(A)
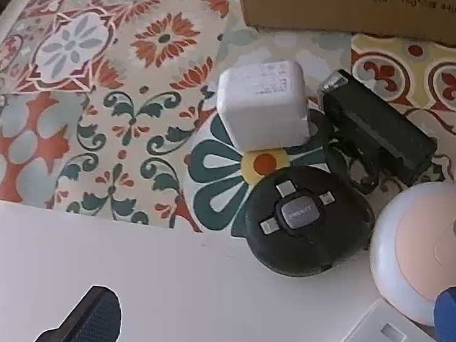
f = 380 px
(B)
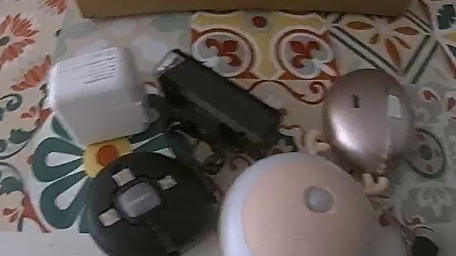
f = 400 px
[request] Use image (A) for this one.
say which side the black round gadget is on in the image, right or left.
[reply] right
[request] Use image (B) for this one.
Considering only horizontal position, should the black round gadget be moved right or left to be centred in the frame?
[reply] right
